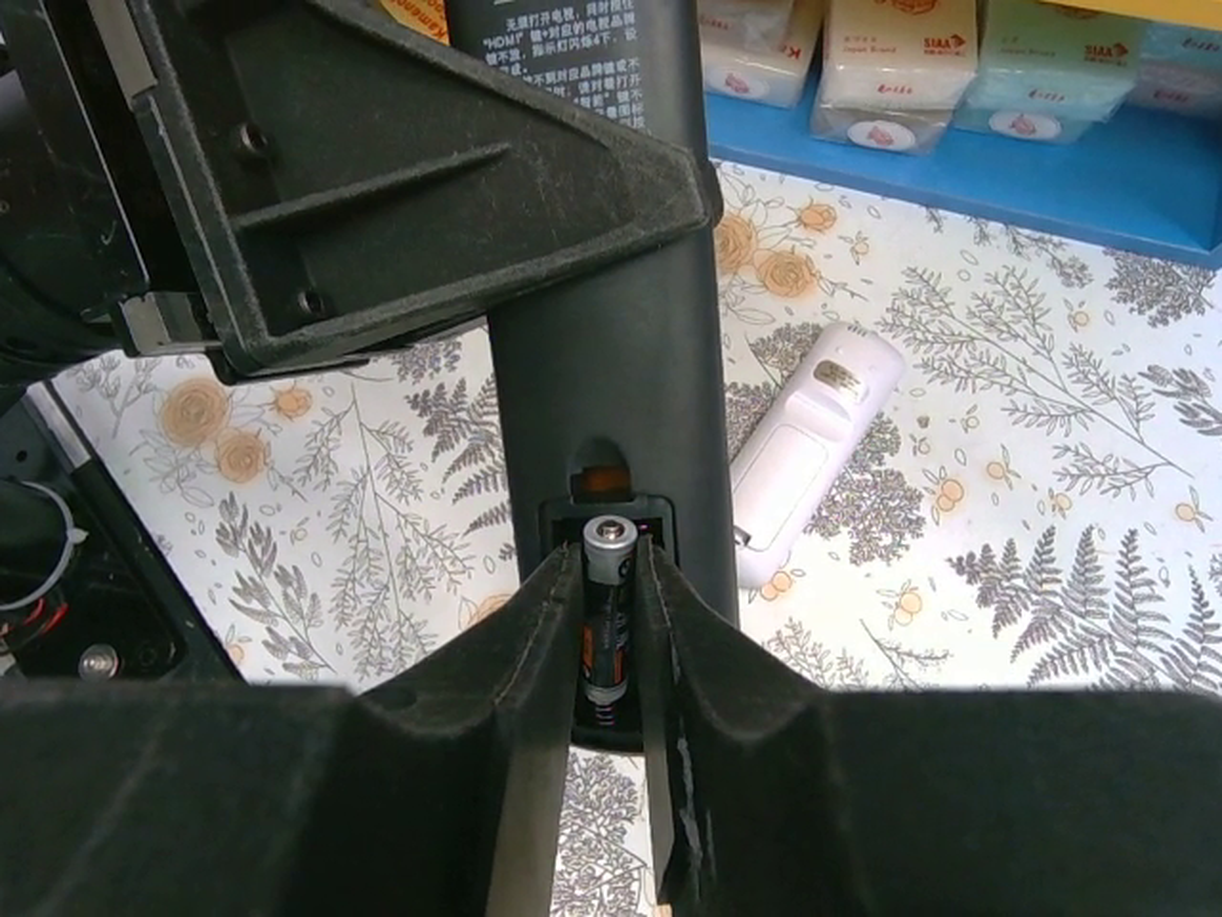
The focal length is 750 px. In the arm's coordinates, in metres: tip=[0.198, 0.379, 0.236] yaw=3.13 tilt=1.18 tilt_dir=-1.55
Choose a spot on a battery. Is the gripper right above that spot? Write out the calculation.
Battery: at (608, 535)
Going straight down, the gripper lands at: (604, 563)
Gap right in the image ~ 0.002 m
Gap up in the image ~ 0.003 m
Image right, in the arm's axes = (cos(yaw), sin(yaw)) = (cos(3.13), sin(3.13)) = (-1.000, 0.012)
Image up, in the arm's axes = (-sin(yaw), cos(yaw)) = (-0.012, -1.000)
Move = gap right * image right + gap up * image up = 0.002 * (-1.000, 0.012) + 0.003 * (-0.012, -1.000) = (-0.002, -0.003) m
Goal = tip + move = (0.198, 0.379) + (-0.002, -0.003) = (0.196, 0.376) m
Distance to move = sqrt((-0.002)**2 + (-0.003)**2) = 0.004 m
Lined up (within 0.02 m)? 0.004 < 0.02, so yes
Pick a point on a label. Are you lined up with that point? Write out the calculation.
Label: at (1020, 125)
Going straight down, the gripper lands at: (604, 563)
Gap right in the image ~ 0.197 m
Gap up in the image ~ 0.258 m
Image right, in the arm's axes = (cos(yaw), sin(yaw)) = (cos(3.13), sin(3.13)) = (-1.000, 0.012)
Image up, in the arm's axes = (-sin(yaw), cos(yaw)) = (-0.012, -1.000)
Move = gap right * image right + gap up * image up = 0.197 * (-1.000, 0.012) + 0.258 * (-0.012, -1.000) = (-0.200, -0.256) m
Goal = tip + move = (0.198, 0.379) + (-0.200, -0.256) = (-0.002, 0.123) m
Distance to move = sqrt((-0.200)**2 + (-0.256)**2) = 0.325 m
Lined up (within 0.02 m)? 0.325 >= 0.02, so no
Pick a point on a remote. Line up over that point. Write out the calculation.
Remote: at (791, 459)
Going straight down, the gripper lands at: (604, 563)
Gap right in the image ~ 0.069 m
Gap up in the image ~ 0.084 m
Image right, in the arm's axes = (cos(yaw), sin(yaw)) = (cos(3.13), sin(3.13)) = (-1.000, 0.012)
Image up, in the arm's axes = (-sin(yaw), cos(yaw)) = (-0.012, -1.000)
Move = gap right * image right + gap up * image up = 0.069 * (-1.000, 0.012) + 0.084 * (-0.012, -1.000) = (-0.070, -0.083) m
Goal = tip + move = (0.198, 0.379) + (-0.070, -0.083) = (0.128, 0.296) m
Distance to move = sqrt((-0.070)**2 + (-0.083)**2) = 0.109 m
Already lined up (within 0.02 m)? 0.109 >= 0.02, so no
